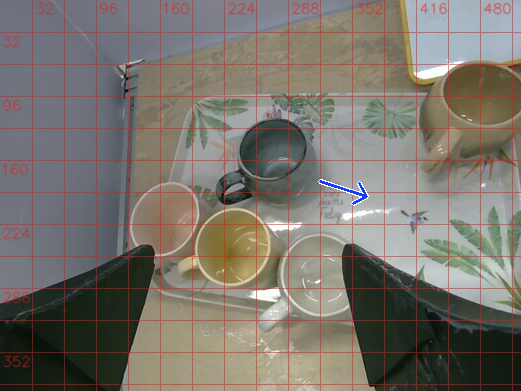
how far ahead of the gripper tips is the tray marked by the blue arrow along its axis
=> 0.192 metres
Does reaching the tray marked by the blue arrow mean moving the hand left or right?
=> right
